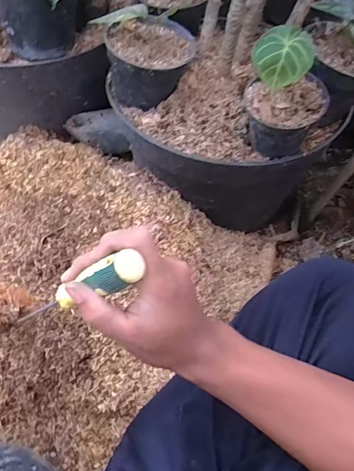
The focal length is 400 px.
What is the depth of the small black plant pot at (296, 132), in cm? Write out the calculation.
Opposite edges: (243, 105), (328, 105)
True size ≈ 10.9 cm
Size in the image = 328 − 243 = 85 px
Depth = focal length × true size / size in the image = 400 × 10.9 / 85 = 51.3 cm
